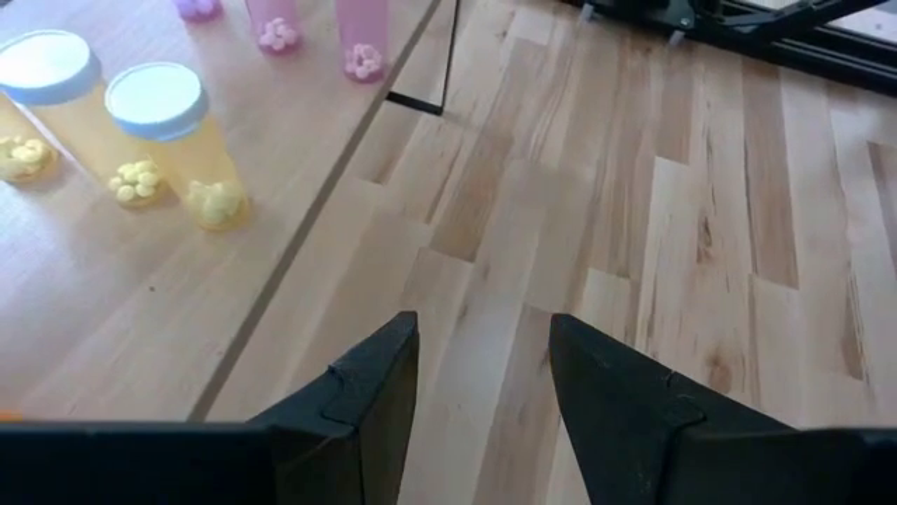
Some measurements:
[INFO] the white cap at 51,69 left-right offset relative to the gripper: 12.8 cm left
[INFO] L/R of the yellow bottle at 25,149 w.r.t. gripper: left
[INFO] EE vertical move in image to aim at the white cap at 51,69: up
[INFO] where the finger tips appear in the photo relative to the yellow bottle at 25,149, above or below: below
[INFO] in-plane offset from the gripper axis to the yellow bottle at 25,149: 18.0 cm left; 3.4 cm up
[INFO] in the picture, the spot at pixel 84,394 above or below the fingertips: below
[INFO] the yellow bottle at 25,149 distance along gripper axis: 8.6 cm
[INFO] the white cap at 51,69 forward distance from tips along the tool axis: 4.6 cm
